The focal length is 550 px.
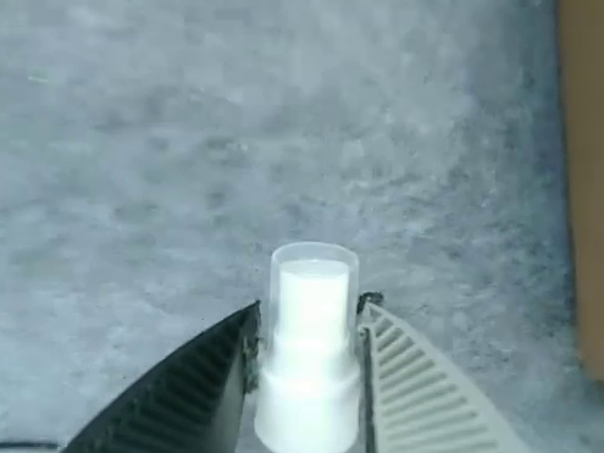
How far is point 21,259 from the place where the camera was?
0.15 metres

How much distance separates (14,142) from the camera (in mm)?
139

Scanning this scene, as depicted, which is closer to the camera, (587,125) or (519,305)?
(587,125)

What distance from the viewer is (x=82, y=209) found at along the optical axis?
5.66 inches

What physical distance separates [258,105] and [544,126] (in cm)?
6.8

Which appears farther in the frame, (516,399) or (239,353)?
(516,399)

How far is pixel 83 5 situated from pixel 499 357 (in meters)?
0.14

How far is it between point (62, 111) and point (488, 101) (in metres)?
0.10

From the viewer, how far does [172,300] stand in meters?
0.15

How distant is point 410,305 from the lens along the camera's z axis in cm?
14.8

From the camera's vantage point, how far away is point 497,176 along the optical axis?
137mm

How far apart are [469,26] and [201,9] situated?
61mm

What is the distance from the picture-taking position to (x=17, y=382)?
15.9 cm

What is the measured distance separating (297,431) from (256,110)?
0.251 feet

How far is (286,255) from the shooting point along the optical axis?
0.461 ft

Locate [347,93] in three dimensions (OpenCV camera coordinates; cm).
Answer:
(1.1, -3.2, 13.3)

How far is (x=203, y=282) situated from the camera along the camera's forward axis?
5.84 inches

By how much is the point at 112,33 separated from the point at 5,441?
4.95 inches

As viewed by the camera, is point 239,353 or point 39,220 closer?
point 239,353

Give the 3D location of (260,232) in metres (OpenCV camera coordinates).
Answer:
(-0.011, 0.002, 0.144)

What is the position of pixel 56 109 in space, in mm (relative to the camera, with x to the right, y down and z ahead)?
(-61, -29, 136)
